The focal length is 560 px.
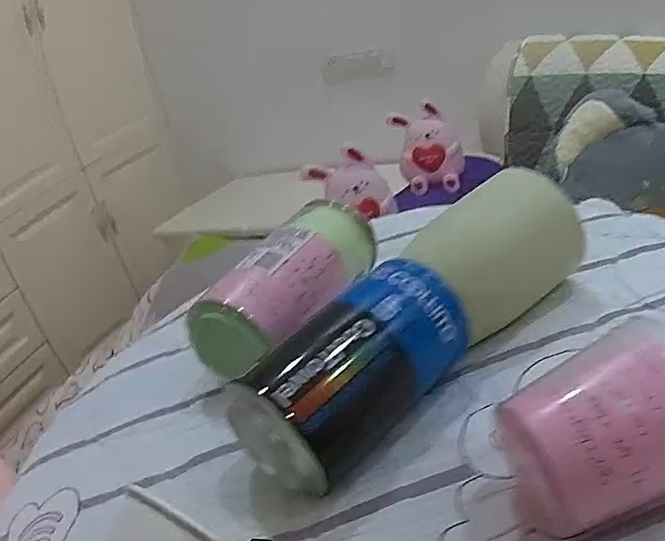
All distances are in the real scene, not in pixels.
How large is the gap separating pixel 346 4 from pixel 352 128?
1.186 feet

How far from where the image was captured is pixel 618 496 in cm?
15.2

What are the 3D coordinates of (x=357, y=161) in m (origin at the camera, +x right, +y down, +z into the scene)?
(0.030, -0.153, 0.774)

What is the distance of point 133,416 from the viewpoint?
0.339 metres

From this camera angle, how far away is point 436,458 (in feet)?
0.758

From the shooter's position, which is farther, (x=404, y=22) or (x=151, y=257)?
(x=151, y=257)

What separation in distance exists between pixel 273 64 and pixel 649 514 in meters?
1.634

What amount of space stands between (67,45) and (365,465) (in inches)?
77.87

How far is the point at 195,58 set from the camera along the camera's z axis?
1.782m

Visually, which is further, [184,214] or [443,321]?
[184,214]

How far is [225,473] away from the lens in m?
0.265

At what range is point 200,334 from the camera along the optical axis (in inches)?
12.41

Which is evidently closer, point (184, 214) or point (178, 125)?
point (184, 214)

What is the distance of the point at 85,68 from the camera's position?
1767mm

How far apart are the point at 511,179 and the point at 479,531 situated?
0.201 meters

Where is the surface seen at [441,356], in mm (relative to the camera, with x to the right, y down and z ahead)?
(52, 40, 257)

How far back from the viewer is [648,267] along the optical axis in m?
0.316
